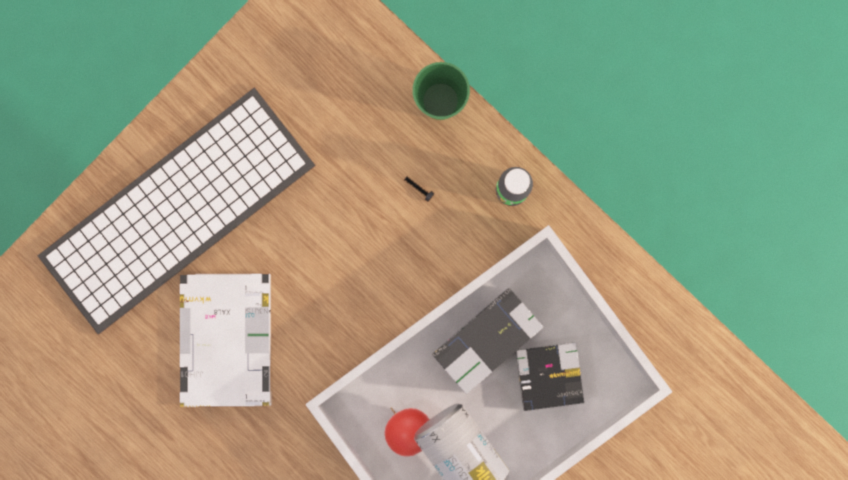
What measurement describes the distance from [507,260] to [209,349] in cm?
40.4

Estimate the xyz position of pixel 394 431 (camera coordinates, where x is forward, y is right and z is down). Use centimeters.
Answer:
(201.1, -3.7, 24.2)

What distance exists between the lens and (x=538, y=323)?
6.583 feet

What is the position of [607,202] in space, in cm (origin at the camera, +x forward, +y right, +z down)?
(273.7, 31.5, -6.4)

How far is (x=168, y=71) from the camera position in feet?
9.024

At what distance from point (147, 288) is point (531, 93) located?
3.040ft

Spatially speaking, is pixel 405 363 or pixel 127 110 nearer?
pixel 405 363

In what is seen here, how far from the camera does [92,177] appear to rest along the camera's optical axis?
2.089m

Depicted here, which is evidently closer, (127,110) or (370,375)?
(370,375)

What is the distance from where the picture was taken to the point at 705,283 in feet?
8.955

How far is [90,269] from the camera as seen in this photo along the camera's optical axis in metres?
2.067

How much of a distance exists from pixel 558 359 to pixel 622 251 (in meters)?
0.168

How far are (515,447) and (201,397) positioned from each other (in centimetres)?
41.2

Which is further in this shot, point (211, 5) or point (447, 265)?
point (211, 5)

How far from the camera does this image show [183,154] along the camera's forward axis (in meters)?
2.074

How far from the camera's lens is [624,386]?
2.071m

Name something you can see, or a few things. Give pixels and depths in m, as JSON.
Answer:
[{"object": "book", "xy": [225, 340], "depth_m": 2.063}]

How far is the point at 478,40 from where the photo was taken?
275.3 cm
